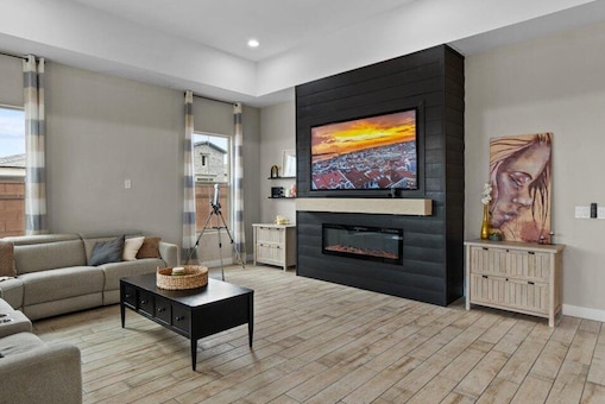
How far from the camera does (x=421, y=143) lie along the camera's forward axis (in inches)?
178

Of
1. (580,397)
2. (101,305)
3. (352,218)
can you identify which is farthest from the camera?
(352,218)

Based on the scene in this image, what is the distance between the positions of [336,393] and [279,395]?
377mm

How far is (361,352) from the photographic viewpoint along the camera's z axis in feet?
10.2

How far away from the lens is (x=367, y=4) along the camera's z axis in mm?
4537

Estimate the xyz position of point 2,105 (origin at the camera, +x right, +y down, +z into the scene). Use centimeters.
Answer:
(-364, -118, 433)

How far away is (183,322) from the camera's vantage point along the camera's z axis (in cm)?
284

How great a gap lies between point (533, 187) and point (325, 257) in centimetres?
279

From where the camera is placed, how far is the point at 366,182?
5042 mm

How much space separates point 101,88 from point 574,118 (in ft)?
19.4

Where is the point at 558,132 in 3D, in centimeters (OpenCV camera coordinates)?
(276, -76, 410)

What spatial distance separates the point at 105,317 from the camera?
155 inches

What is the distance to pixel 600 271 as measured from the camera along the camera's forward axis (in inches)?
153

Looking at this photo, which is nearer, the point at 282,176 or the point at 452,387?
the point at 452,387

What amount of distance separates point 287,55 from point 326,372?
4900 millimetres

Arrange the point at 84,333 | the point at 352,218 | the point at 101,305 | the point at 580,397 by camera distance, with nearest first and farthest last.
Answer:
the point at 580,397, the point at 84,333, the point at 101,305, the point at 352,218

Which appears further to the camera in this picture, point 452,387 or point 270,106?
point 270,106

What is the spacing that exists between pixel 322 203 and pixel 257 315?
6.62ft

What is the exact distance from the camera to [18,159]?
4490mm

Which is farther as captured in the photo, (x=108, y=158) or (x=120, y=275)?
(x=108, y=158)

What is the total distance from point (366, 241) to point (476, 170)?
165cm

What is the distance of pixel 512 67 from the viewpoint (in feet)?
14.3

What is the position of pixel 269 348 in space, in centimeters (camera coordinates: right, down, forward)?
(-29, 125, 315)
